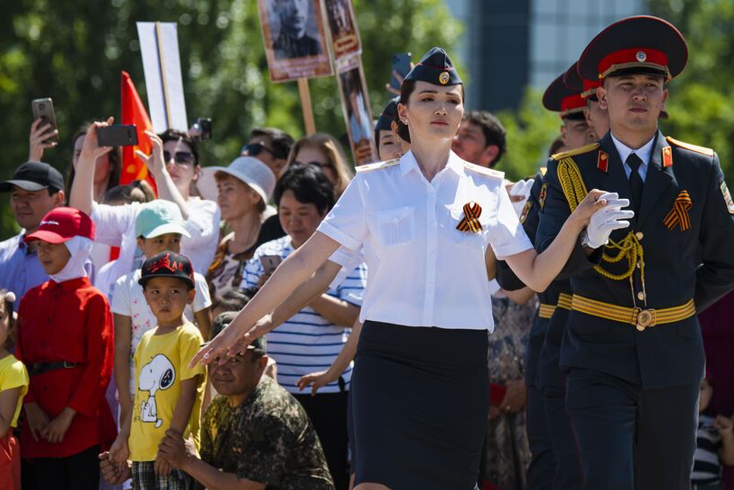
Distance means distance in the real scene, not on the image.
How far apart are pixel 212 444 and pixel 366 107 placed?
4.24m

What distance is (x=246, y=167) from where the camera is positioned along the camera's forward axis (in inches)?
707

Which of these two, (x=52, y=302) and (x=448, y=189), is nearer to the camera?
(x=448, y=189)

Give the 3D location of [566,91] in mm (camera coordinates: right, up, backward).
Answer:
(888, 681, -15415)

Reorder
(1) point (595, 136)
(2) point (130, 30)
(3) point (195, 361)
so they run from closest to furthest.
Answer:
(3) point (195, 361) → (1) point (595, 136) → (2) point (130, 30)

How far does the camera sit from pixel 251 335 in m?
12.6

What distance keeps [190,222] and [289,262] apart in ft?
19.2

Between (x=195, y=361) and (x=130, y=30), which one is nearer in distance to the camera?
(x=195, y=361)

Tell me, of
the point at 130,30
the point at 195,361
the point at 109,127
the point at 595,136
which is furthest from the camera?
the point at 130,30

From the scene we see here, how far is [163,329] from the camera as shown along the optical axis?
15.8m

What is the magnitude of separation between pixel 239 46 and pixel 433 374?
1670 inches

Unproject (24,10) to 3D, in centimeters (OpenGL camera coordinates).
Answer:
(-437, 299, -4421)

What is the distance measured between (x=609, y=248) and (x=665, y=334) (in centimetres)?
37

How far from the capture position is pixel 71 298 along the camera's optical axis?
1652 centimetres

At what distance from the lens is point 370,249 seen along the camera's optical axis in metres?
12.4

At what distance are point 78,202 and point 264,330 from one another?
527 centimetres

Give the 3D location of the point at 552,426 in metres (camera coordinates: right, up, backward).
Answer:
(0.73, -0.71, -13.56)

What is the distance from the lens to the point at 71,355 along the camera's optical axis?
16389 mm

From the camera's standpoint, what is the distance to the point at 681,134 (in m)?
74.3

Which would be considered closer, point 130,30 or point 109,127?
point 109,127

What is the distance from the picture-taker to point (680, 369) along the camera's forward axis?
12.4 meters

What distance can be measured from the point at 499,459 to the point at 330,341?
100 cm

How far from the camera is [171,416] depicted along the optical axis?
1546 centimetres
